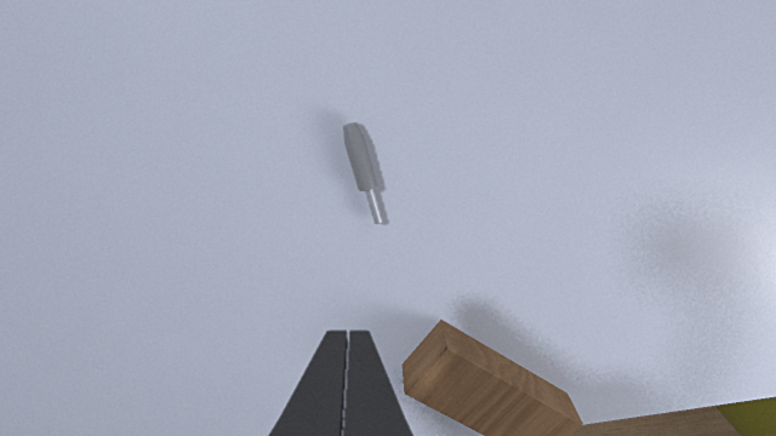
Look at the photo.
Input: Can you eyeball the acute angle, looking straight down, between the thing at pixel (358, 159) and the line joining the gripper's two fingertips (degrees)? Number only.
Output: 75
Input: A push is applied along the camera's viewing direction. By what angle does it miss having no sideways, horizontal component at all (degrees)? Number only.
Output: 23
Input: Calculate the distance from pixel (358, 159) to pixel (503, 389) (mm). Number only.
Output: 132
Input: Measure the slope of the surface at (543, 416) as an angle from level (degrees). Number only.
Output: 0
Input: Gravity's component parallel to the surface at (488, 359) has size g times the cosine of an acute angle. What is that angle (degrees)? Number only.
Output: 0
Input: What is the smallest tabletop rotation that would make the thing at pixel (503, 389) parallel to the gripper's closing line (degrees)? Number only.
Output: 34
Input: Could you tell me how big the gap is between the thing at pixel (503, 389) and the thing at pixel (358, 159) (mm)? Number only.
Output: 63
